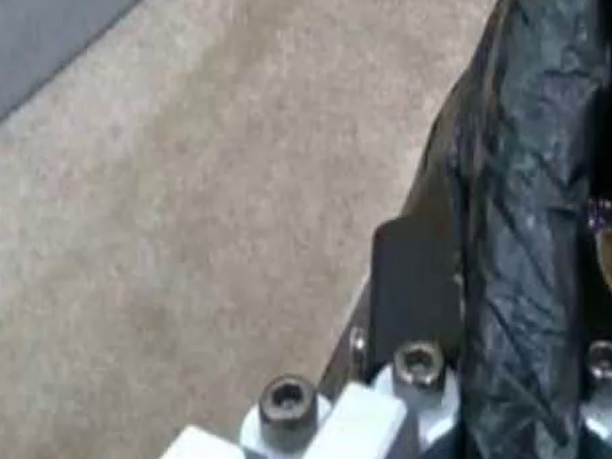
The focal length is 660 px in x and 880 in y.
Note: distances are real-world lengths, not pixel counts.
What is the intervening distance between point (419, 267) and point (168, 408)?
14.59 inches

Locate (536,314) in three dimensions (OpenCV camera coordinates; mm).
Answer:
(33, 9, 90)

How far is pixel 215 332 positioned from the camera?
0.48 metres

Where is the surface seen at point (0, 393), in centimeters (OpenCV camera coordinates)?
(-19.4, 7.9, 45.9)

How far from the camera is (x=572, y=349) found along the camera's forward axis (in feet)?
0.29

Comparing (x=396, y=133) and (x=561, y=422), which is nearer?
(x=561, y=422)

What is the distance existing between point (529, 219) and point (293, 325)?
1.308ft

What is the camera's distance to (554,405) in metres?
0.09

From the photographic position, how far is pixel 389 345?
0.10m

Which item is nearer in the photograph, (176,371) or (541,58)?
(541,58)

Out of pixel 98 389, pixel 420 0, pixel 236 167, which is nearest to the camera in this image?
pixel 98 389

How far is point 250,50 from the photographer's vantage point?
61.2 centimetres

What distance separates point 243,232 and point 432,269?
0.42m

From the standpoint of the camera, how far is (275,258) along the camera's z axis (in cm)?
51.1

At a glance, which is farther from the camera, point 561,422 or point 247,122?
point 247,122

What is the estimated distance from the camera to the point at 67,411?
454 mm

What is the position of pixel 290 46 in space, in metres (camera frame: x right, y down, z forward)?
(-0.012, -0.128, 0.616)

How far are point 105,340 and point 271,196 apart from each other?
0.481 ft

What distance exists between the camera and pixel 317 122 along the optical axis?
575 millimetres

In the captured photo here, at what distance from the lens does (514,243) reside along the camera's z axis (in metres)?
0.09

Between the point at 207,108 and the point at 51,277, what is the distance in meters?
0.16

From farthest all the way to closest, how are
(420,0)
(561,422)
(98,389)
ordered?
1. (420,0)
2. (98,389)
3. (561,422)

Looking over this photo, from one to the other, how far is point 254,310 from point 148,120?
0.540ft
